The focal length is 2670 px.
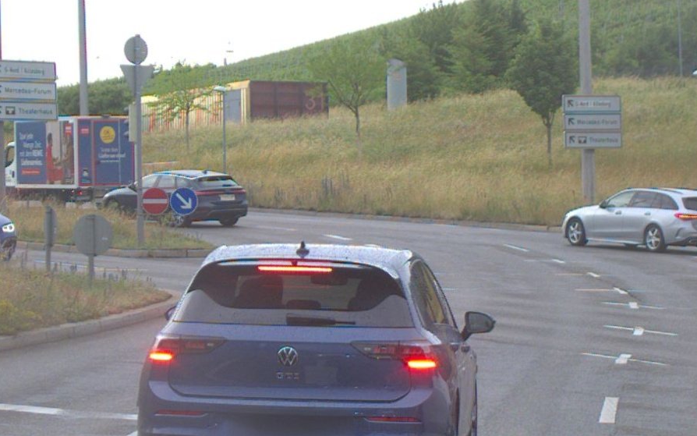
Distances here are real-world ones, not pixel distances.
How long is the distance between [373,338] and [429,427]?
22.3 inches

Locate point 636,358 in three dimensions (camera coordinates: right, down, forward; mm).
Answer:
(3213, 1559, 29998)

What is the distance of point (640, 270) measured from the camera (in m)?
50.3

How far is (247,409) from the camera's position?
1407 cm

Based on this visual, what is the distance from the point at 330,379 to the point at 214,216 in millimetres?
43315

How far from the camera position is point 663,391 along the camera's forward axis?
83.8ft

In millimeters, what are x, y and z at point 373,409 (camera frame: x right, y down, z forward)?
(133, 1000, 14025)

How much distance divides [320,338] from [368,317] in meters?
0.28

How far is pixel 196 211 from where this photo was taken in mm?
56880

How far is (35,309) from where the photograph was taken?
2918 cm

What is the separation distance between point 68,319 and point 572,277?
17.9 metres

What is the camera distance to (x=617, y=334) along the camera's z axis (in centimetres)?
3389

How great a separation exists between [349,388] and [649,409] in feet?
32.6

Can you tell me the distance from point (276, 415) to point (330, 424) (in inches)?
11.7

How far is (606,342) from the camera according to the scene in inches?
1286

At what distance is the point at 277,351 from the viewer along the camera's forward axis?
14068mm

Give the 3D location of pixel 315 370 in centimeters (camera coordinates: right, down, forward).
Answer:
(-18, 80, 1408)

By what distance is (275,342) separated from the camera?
14079mm
